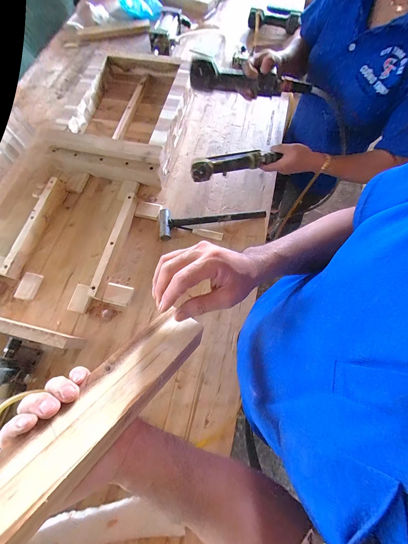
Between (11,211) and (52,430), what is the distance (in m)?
0.764

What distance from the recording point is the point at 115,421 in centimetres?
23.2

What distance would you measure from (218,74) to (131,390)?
0.706m

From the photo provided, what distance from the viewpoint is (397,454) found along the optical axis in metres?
0.144

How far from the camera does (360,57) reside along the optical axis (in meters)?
0.446

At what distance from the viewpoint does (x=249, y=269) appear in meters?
0.288

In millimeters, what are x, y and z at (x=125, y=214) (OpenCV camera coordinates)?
(-211, -154, 626)

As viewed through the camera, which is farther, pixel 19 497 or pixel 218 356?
pixel 218 356

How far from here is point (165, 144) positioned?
0.702 metres

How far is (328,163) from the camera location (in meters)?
0.551

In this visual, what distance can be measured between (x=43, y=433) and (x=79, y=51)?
1484 mm

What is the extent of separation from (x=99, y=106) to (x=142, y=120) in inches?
7.38

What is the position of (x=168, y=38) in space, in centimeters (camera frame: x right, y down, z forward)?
(-15.3, -101.3, 100.6)

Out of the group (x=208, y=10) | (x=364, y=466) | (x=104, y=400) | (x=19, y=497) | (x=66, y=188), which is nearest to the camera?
(x=364, y=466)

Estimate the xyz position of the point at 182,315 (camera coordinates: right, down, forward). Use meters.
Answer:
(-0.025, 0.051, 0.273)

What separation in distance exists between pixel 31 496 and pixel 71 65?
1.434m

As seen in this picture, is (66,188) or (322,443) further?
(66,188)

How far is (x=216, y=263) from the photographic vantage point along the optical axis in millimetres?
255

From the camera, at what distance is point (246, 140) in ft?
2.576

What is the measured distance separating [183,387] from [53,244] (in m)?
0.541

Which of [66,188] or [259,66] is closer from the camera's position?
[259,66]

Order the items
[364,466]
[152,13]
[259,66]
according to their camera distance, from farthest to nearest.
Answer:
[152,13] → [259,66] → [364,466]

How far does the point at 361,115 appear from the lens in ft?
2.287
